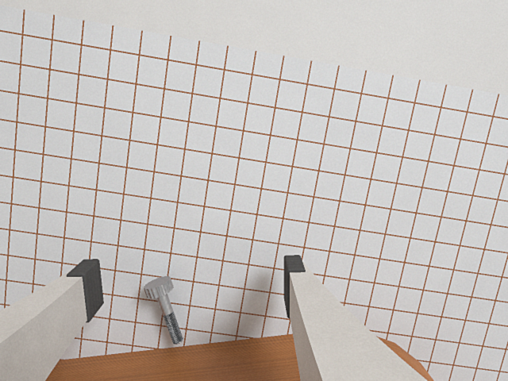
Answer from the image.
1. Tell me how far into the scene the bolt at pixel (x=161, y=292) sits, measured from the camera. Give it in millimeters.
163 mm
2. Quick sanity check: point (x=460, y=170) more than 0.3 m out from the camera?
No
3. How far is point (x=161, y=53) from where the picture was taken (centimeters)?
15.9 cm
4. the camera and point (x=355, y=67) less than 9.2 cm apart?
No
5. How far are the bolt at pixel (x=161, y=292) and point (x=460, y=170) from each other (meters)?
0.140 m
